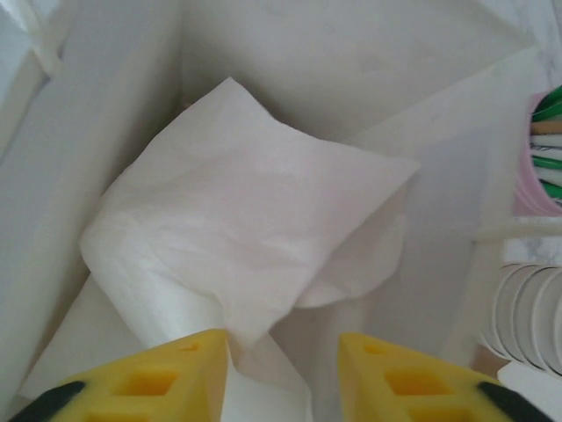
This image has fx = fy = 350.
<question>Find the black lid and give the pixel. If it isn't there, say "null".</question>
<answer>null</answer>
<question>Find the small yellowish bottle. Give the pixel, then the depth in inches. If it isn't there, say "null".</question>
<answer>null</answer>
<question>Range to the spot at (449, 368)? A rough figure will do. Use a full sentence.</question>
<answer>The camera sees the spot at (449, 368) at a depth of 3 inches.</answer>
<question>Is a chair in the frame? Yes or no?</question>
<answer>No</answer>
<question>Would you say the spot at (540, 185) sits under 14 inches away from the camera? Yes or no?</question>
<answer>Yes</answer>
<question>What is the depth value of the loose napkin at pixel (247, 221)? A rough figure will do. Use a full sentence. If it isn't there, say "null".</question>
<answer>In this image, the depth of the loose napkin at pixel (247, 221) is roughly 5 inches.</answer>
